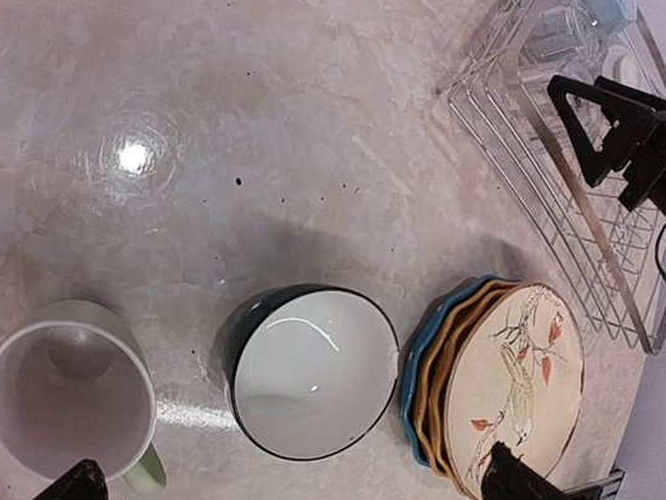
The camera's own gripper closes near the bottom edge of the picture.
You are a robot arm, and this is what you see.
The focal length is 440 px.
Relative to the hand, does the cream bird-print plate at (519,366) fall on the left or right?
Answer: right
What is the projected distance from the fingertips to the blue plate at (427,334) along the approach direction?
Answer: ~220 millimeters
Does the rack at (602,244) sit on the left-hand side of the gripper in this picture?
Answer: no
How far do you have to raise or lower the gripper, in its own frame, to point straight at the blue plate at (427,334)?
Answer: 111 millimeters down
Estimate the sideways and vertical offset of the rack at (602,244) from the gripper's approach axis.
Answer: 270 millimeters right, then 33 millimeters down
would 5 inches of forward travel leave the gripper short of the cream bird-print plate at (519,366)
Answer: yes
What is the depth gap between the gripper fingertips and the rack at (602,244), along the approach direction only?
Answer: ~226 millimeters
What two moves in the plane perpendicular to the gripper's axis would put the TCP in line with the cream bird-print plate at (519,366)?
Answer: 205 millimeters right, then 147 millimeters down
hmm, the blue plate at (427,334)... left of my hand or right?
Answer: right
